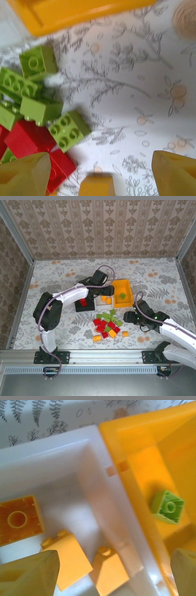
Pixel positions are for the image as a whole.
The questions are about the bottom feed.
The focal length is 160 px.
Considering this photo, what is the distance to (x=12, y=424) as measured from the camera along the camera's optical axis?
174mm

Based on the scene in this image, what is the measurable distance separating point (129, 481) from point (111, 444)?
0.094 ft

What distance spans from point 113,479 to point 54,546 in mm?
77

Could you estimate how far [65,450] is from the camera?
0.11m

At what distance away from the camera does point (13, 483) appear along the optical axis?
5.19 inches

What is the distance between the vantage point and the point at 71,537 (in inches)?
5.57

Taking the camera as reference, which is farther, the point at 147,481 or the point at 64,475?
the point at 147,481

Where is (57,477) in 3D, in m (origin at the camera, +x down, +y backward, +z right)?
(-0.021, -0.163, -0.040)

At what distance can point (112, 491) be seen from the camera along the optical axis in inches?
4.33

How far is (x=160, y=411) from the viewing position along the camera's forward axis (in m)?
0.13

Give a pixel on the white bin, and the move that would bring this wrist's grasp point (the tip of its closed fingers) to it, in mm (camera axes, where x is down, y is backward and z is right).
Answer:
(90, 453), offset (-67, -24, -15)

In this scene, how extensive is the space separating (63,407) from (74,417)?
16mm

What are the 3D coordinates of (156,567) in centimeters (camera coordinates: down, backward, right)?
(5.0, -11.1, 4.2)

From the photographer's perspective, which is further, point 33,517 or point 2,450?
point 33,517

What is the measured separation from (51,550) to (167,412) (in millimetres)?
137

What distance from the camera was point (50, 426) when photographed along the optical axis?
183 millimetres

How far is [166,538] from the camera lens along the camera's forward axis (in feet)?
0.65

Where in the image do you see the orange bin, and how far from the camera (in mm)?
(192, 461), 183 mm

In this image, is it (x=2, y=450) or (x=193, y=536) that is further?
(x=193, y=536)
